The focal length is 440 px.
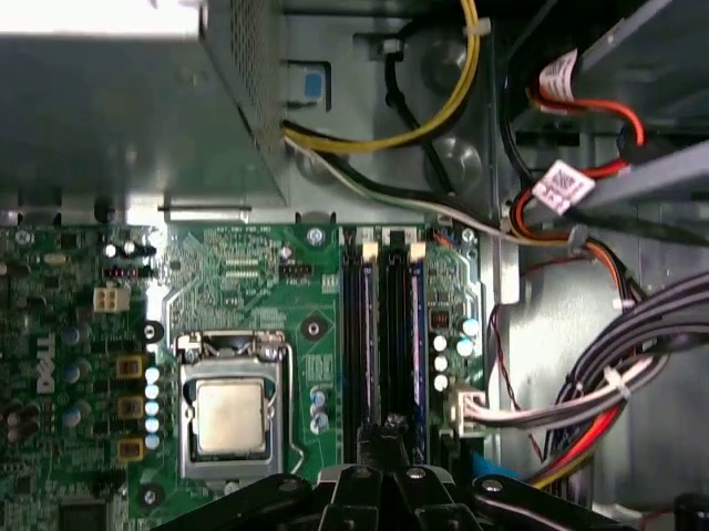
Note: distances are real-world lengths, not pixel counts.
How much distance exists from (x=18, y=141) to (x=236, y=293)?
10.7 cm

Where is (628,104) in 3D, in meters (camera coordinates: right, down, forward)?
(0.118, -0.072, 0.186)

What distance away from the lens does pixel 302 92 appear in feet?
0.72

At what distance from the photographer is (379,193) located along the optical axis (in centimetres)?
20.4

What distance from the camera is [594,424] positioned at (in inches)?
6.32

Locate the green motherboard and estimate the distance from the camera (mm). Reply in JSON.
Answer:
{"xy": [238, 278], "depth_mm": 204}

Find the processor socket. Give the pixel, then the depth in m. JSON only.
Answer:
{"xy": [230, 415], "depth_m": 0.196}

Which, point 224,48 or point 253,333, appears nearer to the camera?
point 224,48

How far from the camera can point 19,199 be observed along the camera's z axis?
0.621ft

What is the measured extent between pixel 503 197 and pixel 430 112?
57 mm

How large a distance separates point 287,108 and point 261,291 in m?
0.09

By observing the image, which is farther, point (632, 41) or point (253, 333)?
point (253, 333)

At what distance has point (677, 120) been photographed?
0.20 meters

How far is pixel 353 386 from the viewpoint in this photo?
20.2 cm

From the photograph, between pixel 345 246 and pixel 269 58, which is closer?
pixel 269 58

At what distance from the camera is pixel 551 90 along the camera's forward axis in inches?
6.36

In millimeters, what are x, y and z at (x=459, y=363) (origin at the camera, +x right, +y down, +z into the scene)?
(49, 43, 203)

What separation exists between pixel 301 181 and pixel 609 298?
0.569 feet

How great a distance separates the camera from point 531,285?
22.9cm
